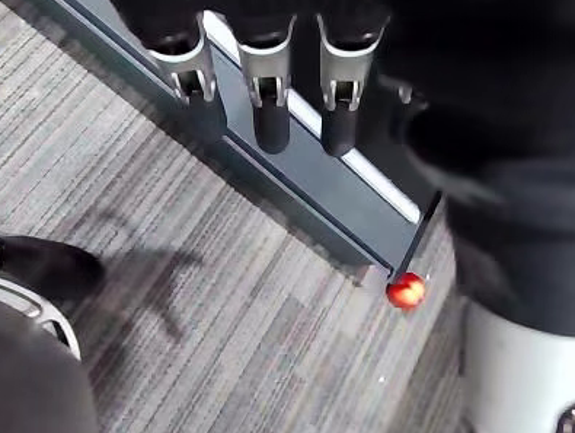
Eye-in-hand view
Question: Which object has the greater depth, pixel (297, 398) or pixel (574, 389)?
[A] pixel (297, 398)
[B] pixel (574, 389)
Answer: A

Question: Is pixel (300, 373) more in the foreground than pixel (430, 56)?
[A] Yes
[B] No
Answer: B

Question: Need the closer of pixel (278, 123) and pixel (143, 359) to the camera.
[A] pixel (278, 123)
[B] pixel (143, 359)
Answer: A

Question: Distance of pixel (574, 389) relative to pixel (143, 359)?
[A] 22.1 in
[B] 11.3 in
Answer: A

